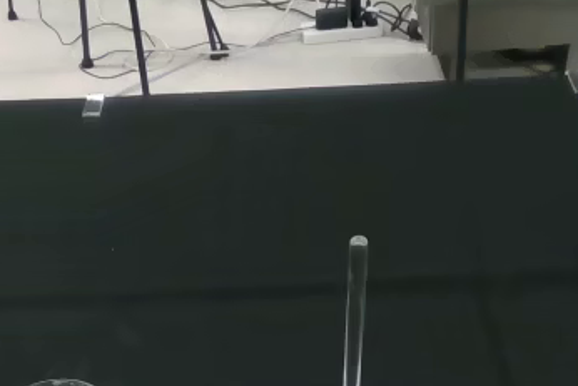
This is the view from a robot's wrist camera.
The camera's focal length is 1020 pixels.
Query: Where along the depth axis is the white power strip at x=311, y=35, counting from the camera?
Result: 285.2 centimeters.
